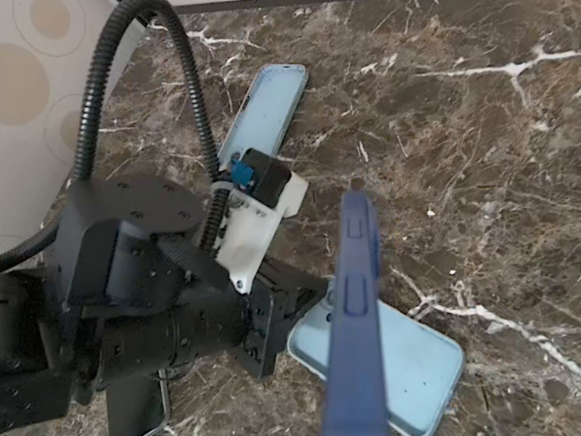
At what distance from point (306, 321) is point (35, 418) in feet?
0.749

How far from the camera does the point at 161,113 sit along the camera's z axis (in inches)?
29.33

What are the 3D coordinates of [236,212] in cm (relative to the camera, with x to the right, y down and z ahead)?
(-3.5, -0.4, 38.2)

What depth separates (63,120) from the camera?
33.86 inches

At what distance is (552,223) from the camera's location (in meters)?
0.391

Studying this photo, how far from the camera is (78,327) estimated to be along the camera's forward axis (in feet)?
1.033

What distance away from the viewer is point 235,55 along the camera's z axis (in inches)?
27.89

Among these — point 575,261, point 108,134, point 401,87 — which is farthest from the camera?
point 108,134

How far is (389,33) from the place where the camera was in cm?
57.1

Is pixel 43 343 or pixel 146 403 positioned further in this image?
pixel 146 403

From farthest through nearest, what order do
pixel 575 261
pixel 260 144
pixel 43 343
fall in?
pixel 260 144
pixel 575 261
pixel 43 343

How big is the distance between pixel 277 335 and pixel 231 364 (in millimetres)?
131

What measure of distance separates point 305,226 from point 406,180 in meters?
0.110

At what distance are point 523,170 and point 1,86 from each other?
70.6 centimetres

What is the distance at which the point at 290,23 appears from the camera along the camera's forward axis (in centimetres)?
67.6

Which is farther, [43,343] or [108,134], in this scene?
[108,134]

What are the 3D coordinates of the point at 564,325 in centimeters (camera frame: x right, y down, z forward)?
(19.7, 7.2, 35.8)

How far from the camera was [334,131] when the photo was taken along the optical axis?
0.557 metres

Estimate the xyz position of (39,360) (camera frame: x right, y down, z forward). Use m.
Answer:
(-0.132, 0.071, 0.307)

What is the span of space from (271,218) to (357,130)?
0.630 feet

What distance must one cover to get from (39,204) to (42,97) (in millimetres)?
150

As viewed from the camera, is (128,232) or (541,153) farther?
(541,153)

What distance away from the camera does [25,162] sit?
82.8cm
